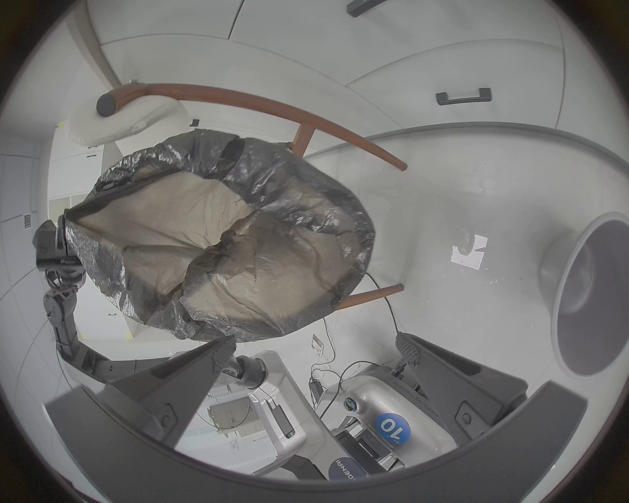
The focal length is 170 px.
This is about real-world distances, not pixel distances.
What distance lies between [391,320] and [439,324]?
17.9 centimetres

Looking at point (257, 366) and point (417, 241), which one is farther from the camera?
point (417, 241)

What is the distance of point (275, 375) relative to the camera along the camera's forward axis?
1.261 feet

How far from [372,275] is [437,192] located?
1.224ft

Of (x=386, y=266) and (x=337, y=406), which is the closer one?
(x=337, y=406)

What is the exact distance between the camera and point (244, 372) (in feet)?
1.124

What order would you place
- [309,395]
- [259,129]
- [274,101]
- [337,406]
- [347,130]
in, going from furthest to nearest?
[309,395] → [259,129] → [337,406] → [347,130] → [274,101]

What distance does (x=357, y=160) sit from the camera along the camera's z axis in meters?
0.659

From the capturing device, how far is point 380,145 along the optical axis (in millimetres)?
562

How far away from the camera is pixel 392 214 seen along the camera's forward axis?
1.824ft

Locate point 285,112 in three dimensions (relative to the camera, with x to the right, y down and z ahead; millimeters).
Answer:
(-52, -249, 250)

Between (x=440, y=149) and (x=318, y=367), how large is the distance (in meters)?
1.272

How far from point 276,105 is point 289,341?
144.7 cm

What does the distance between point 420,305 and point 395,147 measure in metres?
0.544

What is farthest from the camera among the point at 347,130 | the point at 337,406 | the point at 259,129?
the point at 259,129

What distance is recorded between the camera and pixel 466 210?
0.356 m

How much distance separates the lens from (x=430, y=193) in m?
0.436

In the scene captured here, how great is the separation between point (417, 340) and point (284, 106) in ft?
1.189

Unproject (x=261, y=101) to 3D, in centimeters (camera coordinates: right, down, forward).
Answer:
(-9.0, -25.1, 22.1)

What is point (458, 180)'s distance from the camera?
0.362m

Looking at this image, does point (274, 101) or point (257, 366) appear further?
point (257, 366)

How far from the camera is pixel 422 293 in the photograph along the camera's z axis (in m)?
0.475

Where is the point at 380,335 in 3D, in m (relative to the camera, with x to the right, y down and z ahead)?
(0.259, 0.333, 0.611)
